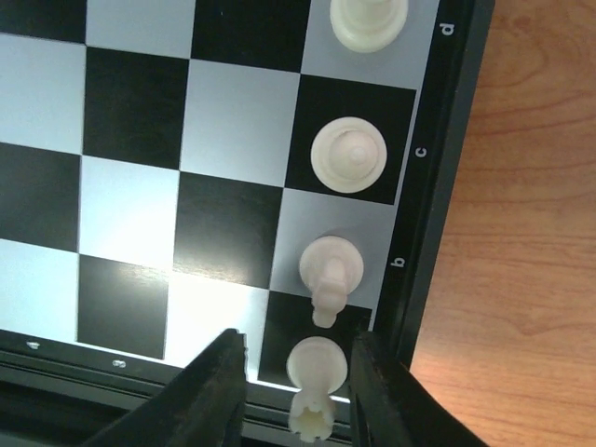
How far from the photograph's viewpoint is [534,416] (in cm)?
12.7

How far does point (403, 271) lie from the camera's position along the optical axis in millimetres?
107

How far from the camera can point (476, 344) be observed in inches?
4.92

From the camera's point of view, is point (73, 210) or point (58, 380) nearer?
point (73, 210)

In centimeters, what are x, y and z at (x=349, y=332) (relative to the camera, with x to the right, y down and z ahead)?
(1.6, 3.4, 11.2)

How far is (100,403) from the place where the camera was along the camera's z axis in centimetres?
15.4

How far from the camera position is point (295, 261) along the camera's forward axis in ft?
0.36

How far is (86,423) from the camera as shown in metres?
0.15

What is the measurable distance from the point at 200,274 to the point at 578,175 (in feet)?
0.40

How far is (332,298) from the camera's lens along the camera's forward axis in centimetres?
7.9

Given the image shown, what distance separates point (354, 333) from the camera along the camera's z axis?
0.367 feet

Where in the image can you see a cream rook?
(315, 368)

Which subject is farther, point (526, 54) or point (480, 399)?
point (480, 399)

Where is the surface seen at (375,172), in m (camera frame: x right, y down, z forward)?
(0.020, -0.013, 0.096)

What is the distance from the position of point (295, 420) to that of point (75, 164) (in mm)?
98

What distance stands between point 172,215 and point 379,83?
7.1 cm

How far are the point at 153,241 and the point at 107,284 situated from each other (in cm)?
2.2

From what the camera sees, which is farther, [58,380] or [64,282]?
[58,380]
